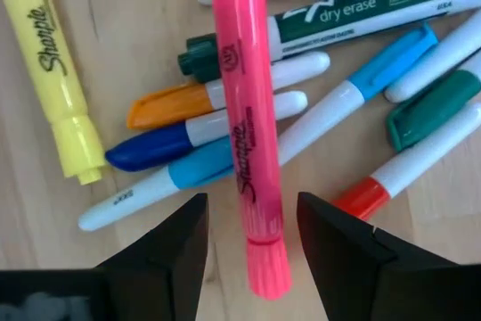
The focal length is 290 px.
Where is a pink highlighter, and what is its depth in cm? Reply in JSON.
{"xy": [247, 169], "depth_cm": 10.6}
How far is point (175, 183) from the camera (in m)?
0.122
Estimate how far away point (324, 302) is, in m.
0.085
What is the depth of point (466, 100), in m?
0.110
